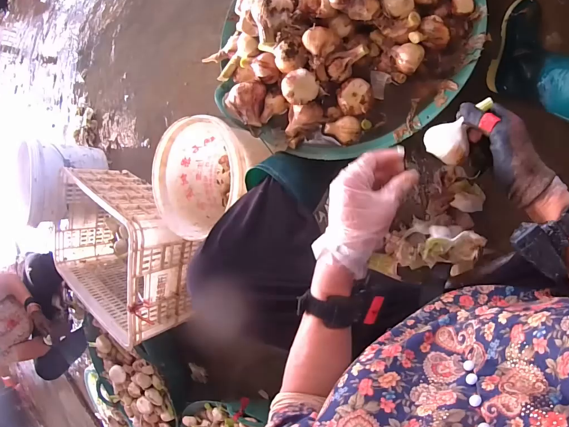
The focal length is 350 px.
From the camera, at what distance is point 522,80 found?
0.473m

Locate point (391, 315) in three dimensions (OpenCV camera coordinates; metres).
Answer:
(0.120, 0.122, 0.382)

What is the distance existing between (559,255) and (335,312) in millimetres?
239

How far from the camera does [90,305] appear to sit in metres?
0.938

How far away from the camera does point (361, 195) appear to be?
34.6 centimetres

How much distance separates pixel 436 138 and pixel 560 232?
0.172m

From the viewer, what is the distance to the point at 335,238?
35.3cm

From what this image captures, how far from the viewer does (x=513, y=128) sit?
0.293m

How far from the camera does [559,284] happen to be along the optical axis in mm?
273

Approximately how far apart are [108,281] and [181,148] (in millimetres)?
674

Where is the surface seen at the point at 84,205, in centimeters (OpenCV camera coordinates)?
(-73.0, -1.2, 108.6)

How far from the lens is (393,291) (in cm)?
37.9

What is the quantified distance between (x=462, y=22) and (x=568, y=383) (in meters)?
0.564

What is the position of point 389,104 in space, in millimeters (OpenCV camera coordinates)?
(210, -225, 667)

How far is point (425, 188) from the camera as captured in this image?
657mm

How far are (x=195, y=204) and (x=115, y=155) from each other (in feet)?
2.074

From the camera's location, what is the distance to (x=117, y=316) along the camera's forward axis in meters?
0.921
